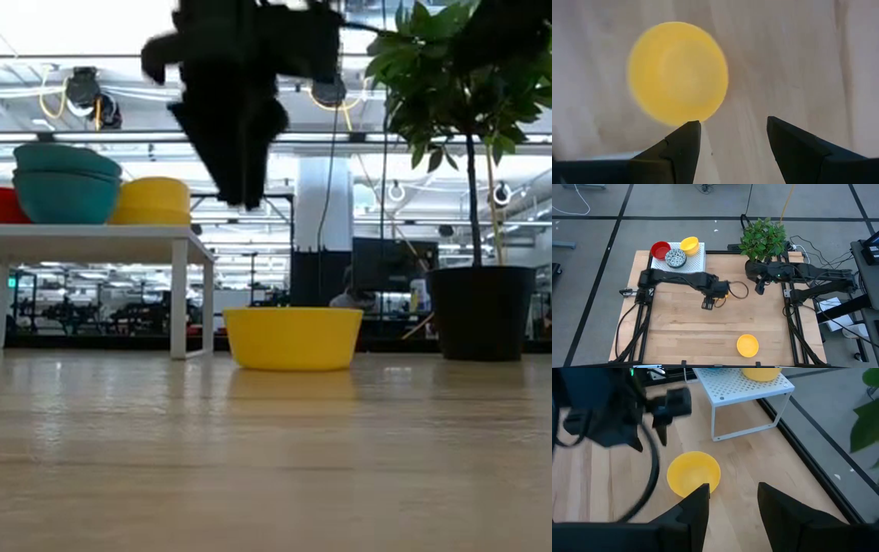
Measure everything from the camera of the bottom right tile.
[INFO] forward distance from the gripper tips along the approach axis to the white perforated rack seen at column 741, row 388: 339 mm.
[INFO] the white perforated rack seen at column 741, row 388 alignment move from the gripper's centerline: 49 mm to the right, then 80 mm up.
